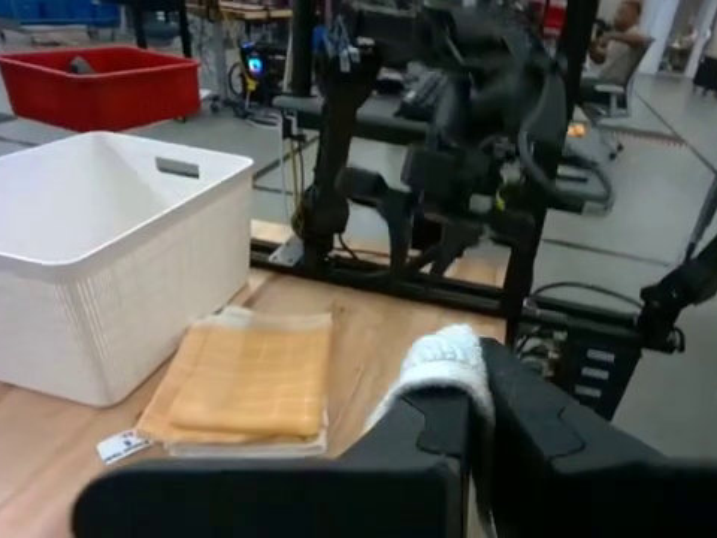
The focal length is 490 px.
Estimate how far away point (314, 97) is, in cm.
114.0
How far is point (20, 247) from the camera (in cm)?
67.9
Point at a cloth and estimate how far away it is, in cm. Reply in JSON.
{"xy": [239, 395], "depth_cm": 58.7}
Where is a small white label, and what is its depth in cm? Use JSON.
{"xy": [123, 443], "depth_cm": 54.5}
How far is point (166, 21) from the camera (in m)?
4.115
